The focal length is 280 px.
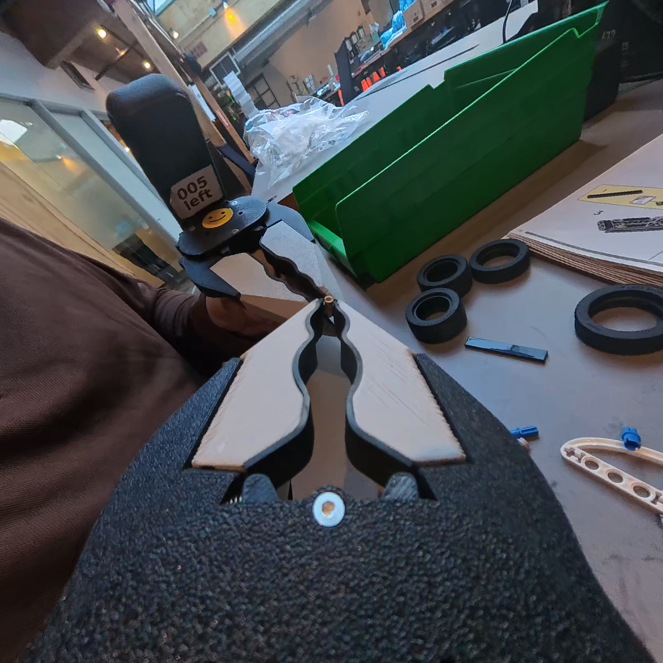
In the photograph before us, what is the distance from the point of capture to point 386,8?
14.214ft

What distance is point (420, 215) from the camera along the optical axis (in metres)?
0.283

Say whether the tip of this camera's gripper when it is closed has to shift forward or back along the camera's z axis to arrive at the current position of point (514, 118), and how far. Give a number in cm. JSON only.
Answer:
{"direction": "forward", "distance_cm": 10.5}

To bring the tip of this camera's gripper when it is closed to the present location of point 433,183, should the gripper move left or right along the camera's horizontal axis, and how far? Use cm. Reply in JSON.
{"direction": "right", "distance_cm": 9.9}

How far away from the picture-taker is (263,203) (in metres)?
0.216

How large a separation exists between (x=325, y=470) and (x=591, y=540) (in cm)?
14.0

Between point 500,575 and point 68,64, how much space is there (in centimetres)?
659.1

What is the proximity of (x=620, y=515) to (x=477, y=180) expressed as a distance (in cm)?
28.5

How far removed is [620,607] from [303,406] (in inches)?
5.50

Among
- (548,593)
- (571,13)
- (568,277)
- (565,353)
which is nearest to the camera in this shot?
(548,593)

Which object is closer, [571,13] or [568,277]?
[568,277]

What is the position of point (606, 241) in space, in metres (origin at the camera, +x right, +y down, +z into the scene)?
(0.184, -0.060, 0.186)

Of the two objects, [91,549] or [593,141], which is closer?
[91,549]

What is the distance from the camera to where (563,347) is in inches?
6.69

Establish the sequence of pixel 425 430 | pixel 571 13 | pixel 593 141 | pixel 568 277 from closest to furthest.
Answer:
pixel 425 430
pixel 568 277
pixel 593 141
pixel 571 13

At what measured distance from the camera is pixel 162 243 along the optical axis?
416.7 centimetres

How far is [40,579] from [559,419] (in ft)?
0.961

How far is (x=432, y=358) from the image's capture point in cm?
21.4

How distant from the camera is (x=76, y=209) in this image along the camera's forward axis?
10.024 ft

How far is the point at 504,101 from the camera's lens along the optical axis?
24.5 centimetres

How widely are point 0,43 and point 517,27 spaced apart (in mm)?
5321

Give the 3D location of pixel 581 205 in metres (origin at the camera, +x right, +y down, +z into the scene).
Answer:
(0.200, -0.101, 0.223)

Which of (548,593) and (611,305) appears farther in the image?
(611,305)

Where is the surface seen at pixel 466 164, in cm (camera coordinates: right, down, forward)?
(13.0, -16.0, 26.7)

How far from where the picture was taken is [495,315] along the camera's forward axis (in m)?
0.210

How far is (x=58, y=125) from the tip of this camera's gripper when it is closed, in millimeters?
4882

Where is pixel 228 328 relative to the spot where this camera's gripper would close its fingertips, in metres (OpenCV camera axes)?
(-0.102, 0.011, 0.123)
